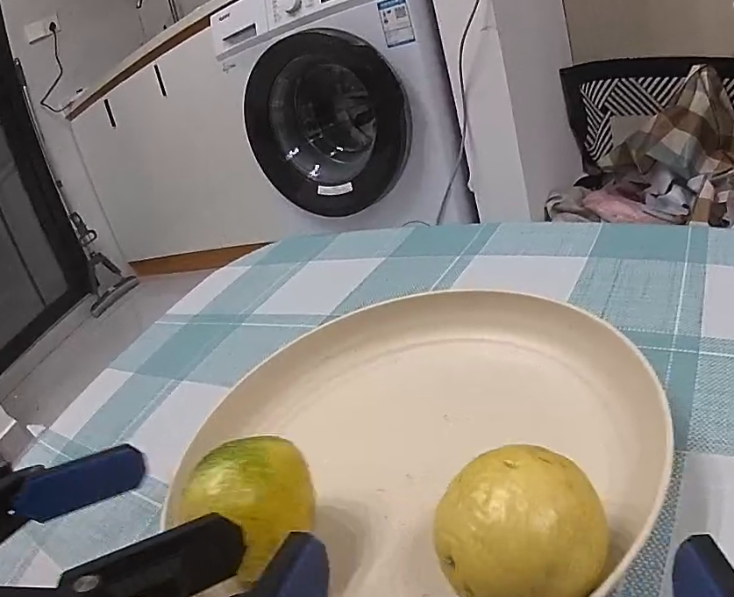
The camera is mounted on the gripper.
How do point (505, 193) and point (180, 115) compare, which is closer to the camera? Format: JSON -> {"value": "point (505, 193)"}
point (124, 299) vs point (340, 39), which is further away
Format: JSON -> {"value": "point (124, 299)"}
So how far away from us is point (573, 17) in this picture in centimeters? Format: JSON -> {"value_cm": 132}
